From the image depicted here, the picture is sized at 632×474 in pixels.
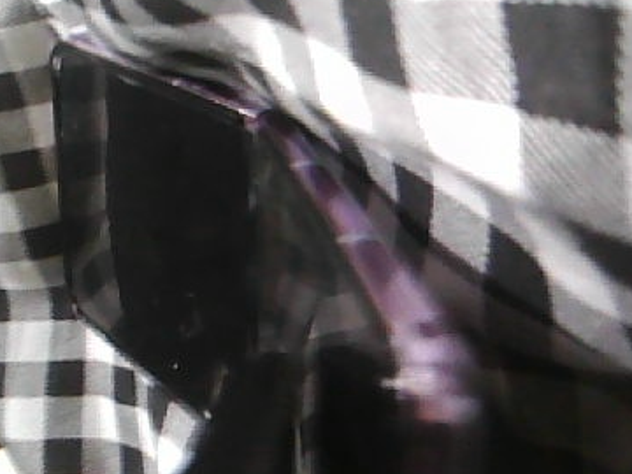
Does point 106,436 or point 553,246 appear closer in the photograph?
point 553,246

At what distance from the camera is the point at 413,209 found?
0.11 meters

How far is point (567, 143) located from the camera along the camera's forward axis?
0.231 feet

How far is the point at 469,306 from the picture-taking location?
4.08 inches

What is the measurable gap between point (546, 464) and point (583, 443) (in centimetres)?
1.3

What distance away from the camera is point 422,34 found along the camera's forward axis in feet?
0.26

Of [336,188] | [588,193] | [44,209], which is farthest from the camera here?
[44,209]

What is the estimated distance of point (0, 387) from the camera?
217mm

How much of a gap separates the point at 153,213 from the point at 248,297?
0.03 m

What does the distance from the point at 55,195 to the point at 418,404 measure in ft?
0.42

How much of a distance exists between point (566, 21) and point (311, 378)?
57 millimetres

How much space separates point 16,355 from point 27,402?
1.2 cm

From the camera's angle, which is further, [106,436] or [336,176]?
[106,436]

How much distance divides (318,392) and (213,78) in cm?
5.6

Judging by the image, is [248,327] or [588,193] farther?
[248,327]

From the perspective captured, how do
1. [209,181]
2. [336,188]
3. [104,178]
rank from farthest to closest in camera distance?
1. [104,178]
2. [209,181]
3. [336,188]

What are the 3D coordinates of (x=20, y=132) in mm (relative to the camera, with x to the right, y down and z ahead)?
(-65, -23, 193)

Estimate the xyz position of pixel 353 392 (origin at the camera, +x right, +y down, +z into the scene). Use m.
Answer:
(0.005, 0.018, 0.103)

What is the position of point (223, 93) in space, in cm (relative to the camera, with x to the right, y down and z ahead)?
(-1.4, -2.2, 13.4)

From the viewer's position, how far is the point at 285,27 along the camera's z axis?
0.10 metres

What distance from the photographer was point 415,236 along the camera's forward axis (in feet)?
0.36

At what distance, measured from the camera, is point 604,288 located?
0.08 m

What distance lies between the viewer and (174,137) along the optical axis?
0.485ft
